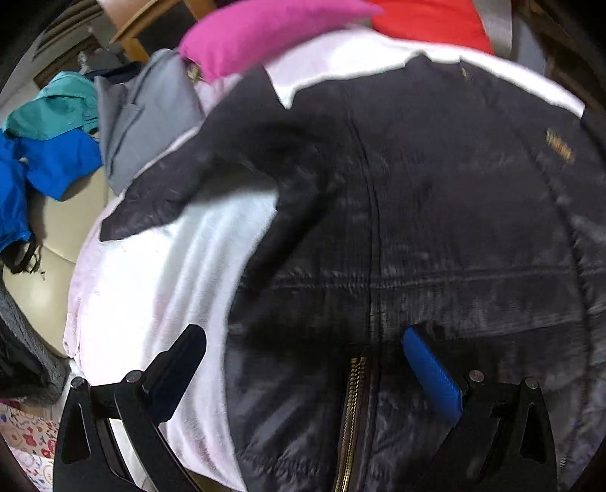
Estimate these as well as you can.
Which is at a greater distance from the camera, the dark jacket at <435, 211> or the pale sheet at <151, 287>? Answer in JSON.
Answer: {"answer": "pale sheet"}
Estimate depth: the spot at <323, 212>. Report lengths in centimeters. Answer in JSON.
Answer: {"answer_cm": 14.4}
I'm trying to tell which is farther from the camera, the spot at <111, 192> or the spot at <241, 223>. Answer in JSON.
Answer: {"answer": "spot at <111, 192>"}
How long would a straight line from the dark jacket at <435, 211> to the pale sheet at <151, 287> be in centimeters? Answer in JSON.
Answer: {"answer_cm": 23.7}
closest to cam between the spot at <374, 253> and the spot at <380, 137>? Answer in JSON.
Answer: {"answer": "spot at <374, 253>"}
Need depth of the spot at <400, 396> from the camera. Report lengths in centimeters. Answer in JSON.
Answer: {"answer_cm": 8.6}
